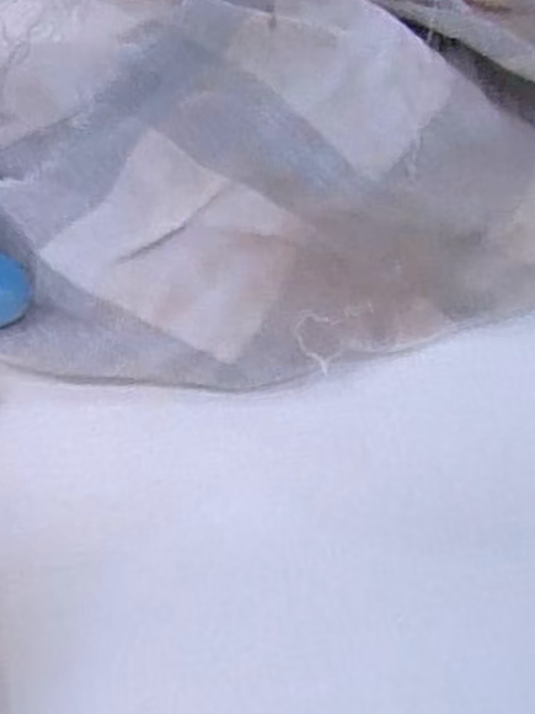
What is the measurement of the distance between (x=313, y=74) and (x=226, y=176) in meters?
0.032

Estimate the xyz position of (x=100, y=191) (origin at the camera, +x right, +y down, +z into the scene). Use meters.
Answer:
(-0.040, -0.040, 0.200)

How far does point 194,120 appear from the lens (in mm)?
196

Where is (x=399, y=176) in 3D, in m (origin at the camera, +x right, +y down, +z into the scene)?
(0.030, -0.042, 0.192)

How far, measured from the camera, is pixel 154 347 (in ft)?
0.645

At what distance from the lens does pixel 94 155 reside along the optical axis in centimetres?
20.5

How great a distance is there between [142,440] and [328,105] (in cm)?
9.0

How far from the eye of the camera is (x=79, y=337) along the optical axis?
0.631 ft

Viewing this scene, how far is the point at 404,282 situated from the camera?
0.208m

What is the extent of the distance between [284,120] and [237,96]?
0.013 m

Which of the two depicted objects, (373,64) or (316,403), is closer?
(373,64)

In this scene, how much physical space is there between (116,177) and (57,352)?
0.043 metres

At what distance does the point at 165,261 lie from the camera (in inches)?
7.82

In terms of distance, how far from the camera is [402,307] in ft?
0.679

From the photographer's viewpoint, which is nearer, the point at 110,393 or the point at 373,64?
the point at 373,64

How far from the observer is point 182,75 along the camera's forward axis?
198 millimetres

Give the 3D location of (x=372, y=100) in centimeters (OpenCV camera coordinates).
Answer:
(2.4, -5.9, 18.8)

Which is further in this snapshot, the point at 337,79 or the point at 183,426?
the point at 183,426

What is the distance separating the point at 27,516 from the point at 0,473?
0.039 feet

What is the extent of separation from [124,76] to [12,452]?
94 mm

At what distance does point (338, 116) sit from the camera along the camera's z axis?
7.43 inches
